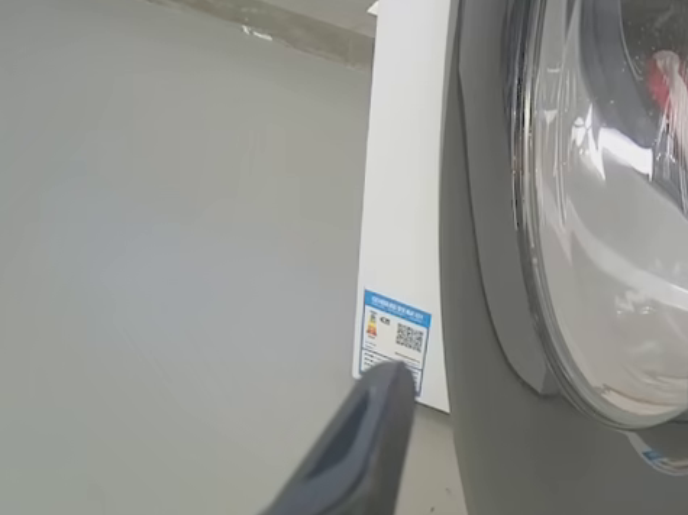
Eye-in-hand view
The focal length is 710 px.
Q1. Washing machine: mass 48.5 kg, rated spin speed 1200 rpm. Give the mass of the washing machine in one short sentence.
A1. The washing machine has a mass of 48.5 kg.

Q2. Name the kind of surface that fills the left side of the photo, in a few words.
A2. A plain, smooth grey surface

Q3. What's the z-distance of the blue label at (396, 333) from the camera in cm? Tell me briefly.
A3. Depth: 67.8 cm.

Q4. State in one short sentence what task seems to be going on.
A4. The gripper seems to be working near a front-loading washing machine, perhaps to do laundry, though the exact step isn't clear.

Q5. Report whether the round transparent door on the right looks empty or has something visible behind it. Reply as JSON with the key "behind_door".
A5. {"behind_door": "something visible"}

